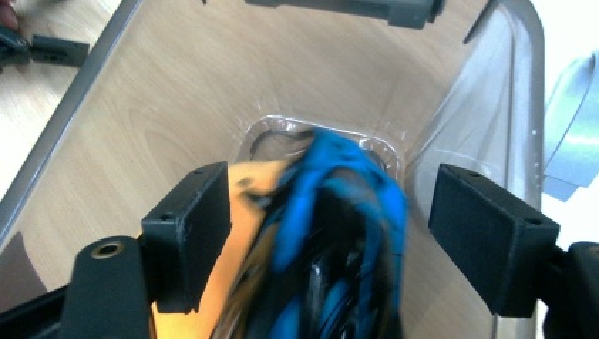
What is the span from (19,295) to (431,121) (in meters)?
0.331

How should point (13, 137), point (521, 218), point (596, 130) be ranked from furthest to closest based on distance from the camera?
point (13, 137)
point (596, 130)
point (521, 218)

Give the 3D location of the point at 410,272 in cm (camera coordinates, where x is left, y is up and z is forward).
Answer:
(-7.4, -6.9, 20.5)

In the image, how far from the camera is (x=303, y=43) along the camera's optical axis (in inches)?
10.75

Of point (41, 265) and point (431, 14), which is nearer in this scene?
point (431, 14)

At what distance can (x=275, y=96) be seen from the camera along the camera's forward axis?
0.258 m

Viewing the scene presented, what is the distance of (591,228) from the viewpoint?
20.3 centimetres

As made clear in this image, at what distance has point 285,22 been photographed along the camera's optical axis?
0.928 feet

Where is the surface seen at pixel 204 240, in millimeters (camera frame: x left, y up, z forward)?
(23, -17, 76)

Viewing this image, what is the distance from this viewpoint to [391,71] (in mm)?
255

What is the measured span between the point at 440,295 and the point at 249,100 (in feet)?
0.661

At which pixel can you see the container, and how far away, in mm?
(142, 106), 268 mm

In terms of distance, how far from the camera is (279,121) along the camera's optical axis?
0.250 metres

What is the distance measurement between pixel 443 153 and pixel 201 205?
20.2 centimetres

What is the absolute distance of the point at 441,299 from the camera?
0.198 meters

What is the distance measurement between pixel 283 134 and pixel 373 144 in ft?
0.230

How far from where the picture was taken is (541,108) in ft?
0.328
